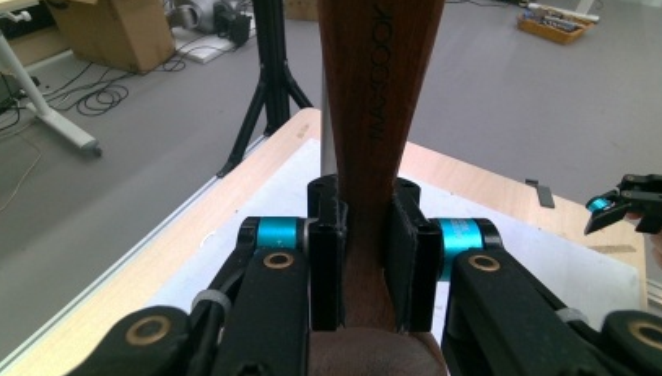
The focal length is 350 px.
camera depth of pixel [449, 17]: 9.0 feet
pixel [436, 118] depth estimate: 5.9 feet
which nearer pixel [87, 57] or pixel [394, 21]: pixel [394, 21]
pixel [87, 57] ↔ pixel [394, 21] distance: 8.3 feet
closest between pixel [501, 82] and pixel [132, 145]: pixel [132, 145]
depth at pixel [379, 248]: 0.3 feet
